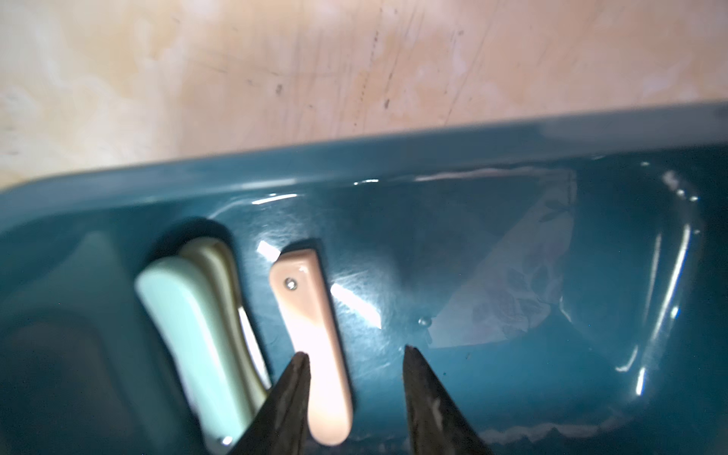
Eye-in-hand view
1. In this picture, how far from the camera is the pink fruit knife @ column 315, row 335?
11.1 centimeters.
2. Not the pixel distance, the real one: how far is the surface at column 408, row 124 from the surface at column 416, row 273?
6.0 centimeters.
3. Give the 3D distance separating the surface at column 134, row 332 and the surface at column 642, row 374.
22.8 centimeters.
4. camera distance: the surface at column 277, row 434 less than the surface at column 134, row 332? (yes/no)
Yes.
